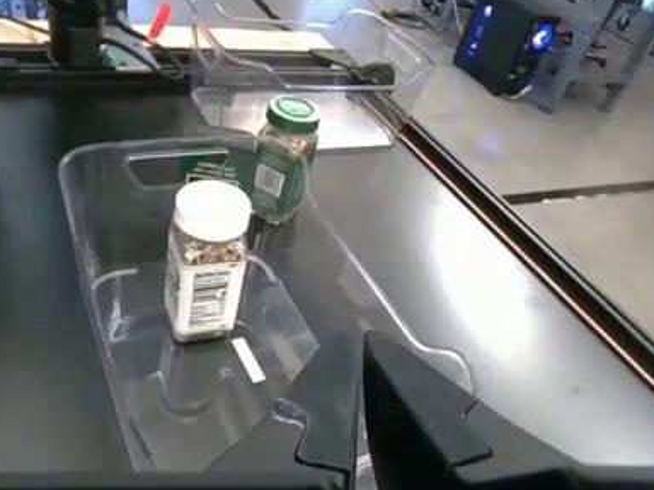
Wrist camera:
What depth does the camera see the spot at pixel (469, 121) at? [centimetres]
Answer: I'd say 292.5 cm.
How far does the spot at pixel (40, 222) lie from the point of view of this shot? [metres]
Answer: It's about 0.443 m away.
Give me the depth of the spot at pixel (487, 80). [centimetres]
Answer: The camera is 337.2 cm from the spot at pixel (487, 80).
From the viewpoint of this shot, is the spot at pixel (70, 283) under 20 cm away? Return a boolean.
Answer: false
